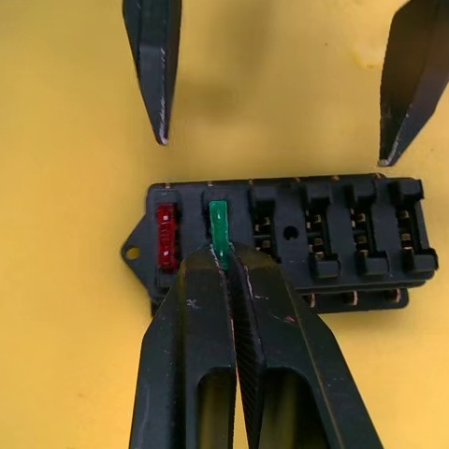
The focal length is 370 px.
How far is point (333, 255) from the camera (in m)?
0.117
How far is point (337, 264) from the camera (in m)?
0.114
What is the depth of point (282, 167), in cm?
15.0
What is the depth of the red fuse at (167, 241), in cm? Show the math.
True size ≈ 2.2 cm
Endpoints: (166, 203), (168, 272)
Size in pixels = sqrt((168 - 166)^2 + (272 - 203)^2) = 69 px
Depth = focal length * true size / size in pixels = 370 * 2.2 / 69 = 11.8 cm
